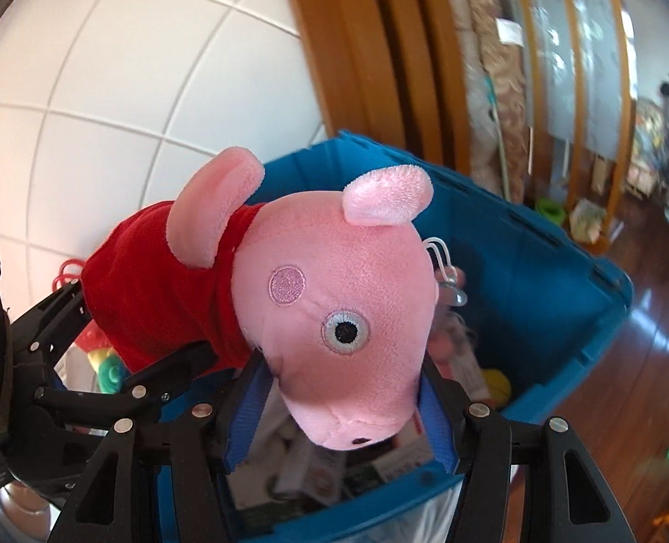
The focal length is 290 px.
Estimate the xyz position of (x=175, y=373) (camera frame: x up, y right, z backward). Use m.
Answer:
(-0.048, -0.077, -0.117)

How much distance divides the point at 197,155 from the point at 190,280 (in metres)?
0.643

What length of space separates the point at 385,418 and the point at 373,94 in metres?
0.707

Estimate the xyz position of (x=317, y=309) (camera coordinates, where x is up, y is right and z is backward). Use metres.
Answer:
(-0.013, -0.006, -0.101)

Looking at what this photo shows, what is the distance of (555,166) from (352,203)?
1290mm

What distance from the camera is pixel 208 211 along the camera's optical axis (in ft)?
0.315

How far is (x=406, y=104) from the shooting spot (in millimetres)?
658

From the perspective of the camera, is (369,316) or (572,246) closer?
(369,316)

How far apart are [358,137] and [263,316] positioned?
403 mm

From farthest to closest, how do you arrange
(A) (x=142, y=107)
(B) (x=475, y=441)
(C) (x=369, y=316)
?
1. (A) (x=142, y=107)
2. (C) (x=369, y=316)
3. (B) (x=475, y=441)

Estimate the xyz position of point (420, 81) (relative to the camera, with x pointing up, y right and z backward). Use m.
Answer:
(0.501, 0.221, -0.609)

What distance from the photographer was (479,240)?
26.4cm

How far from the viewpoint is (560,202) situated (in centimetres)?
90.7

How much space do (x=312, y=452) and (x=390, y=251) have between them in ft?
0.628

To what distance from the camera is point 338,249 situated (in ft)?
0.331

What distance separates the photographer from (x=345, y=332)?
100 mm

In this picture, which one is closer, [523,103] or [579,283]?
[579,283]

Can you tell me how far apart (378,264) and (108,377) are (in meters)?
0.627

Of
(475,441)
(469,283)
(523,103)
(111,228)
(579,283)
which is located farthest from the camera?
(523,103)

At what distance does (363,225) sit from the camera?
0.101m

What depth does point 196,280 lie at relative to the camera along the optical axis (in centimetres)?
11.5

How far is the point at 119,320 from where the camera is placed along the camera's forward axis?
0.388ft

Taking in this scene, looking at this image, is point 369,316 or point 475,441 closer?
point 475,441
